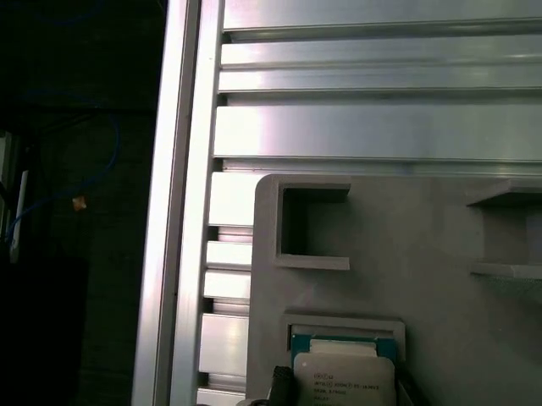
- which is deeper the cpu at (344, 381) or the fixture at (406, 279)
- The fixture is further away.
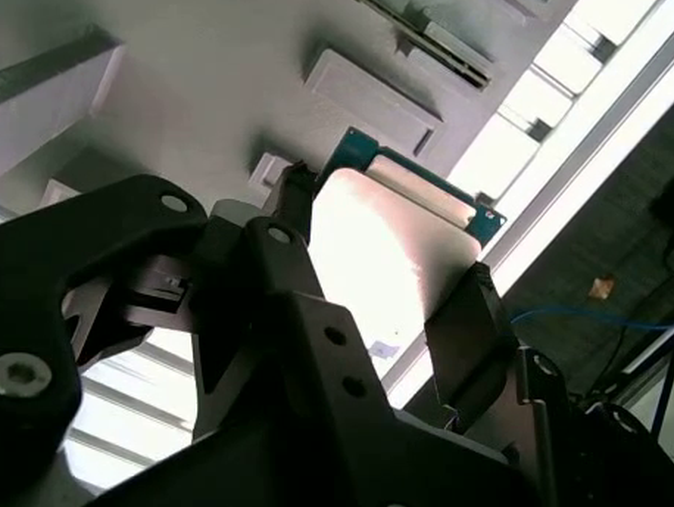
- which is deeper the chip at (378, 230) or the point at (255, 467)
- The chip at (378, 230) is further away.
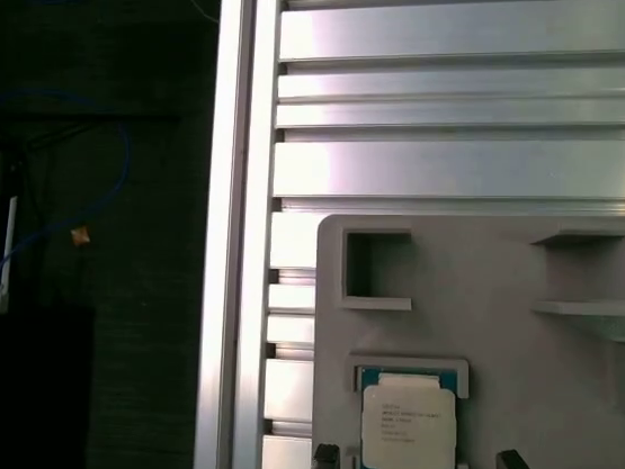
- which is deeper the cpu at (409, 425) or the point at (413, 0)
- The point at (413, 0) is further away.
